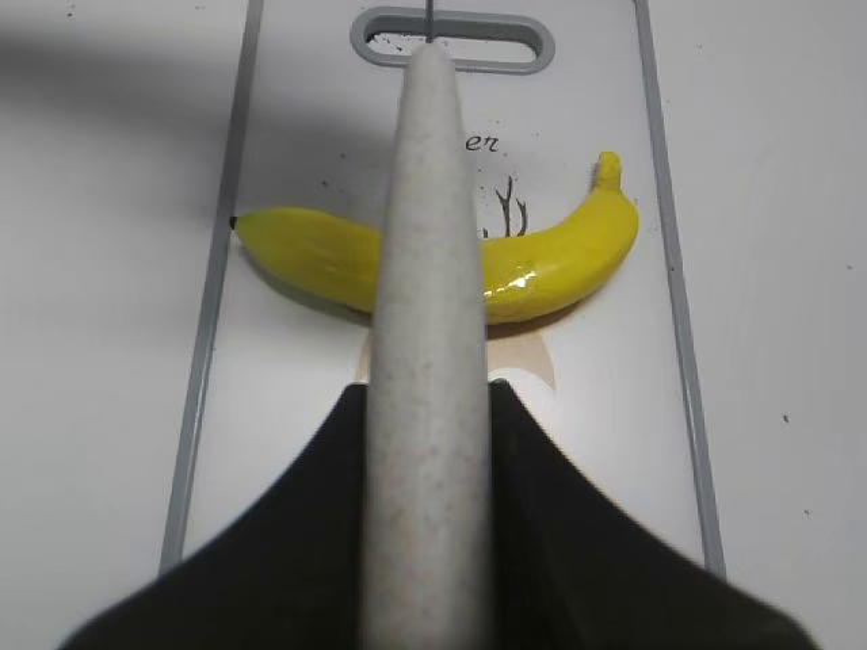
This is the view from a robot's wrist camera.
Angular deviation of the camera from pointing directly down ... 19°
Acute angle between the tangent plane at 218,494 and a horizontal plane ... 2°
